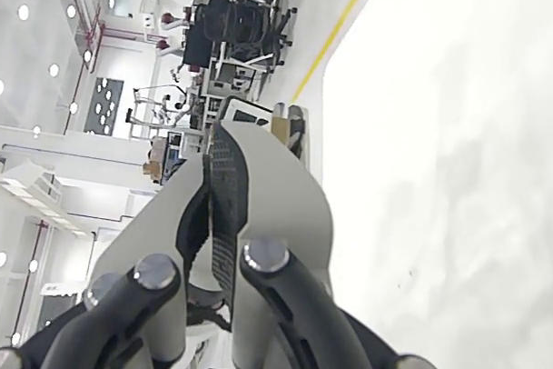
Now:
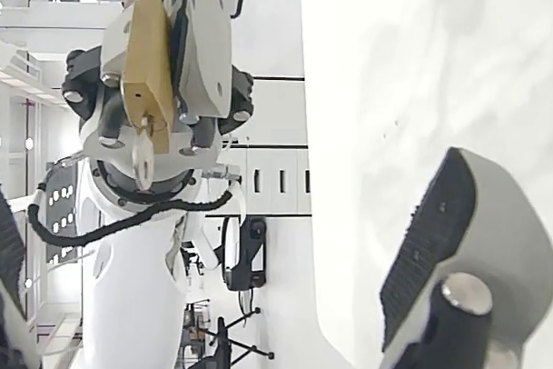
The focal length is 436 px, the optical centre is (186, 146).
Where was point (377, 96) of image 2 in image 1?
[390, 247]
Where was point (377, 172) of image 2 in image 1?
[390, 322]
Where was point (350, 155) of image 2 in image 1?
[363, 305]
